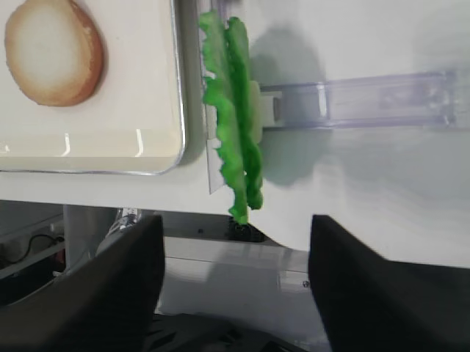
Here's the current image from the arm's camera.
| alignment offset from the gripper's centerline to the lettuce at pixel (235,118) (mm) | left 0, up 29 |
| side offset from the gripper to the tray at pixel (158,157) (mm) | left 67 |
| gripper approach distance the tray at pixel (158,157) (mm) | 186 |
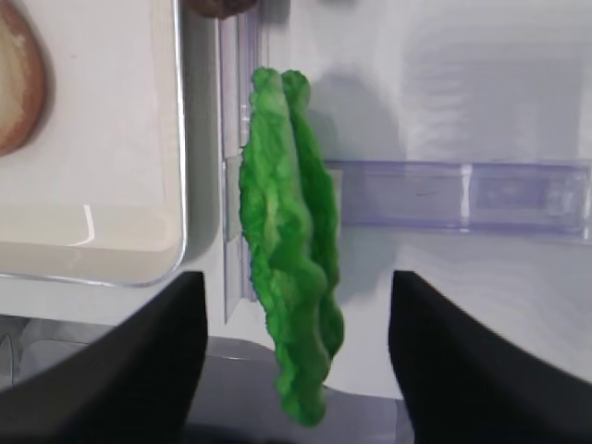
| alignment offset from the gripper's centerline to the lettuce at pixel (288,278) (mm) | left 2, up 12 |
